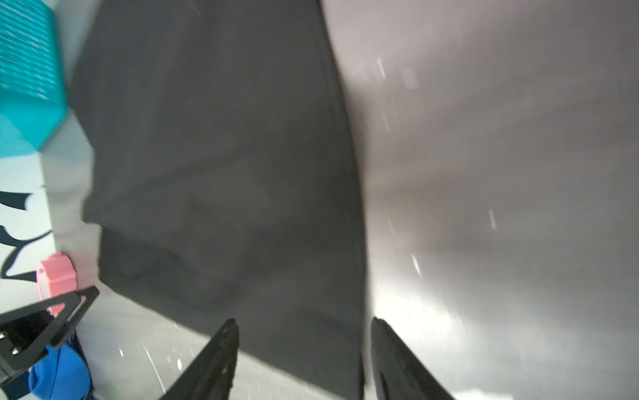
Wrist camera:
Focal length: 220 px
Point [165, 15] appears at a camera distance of 22.7 centimetres.
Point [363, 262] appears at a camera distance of 14.2 centimetres.
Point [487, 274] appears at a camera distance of 11.0 centimetres.
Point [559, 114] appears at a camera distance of 9.3 centimetres.
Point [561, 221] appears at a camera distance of 9.5 centimetres.
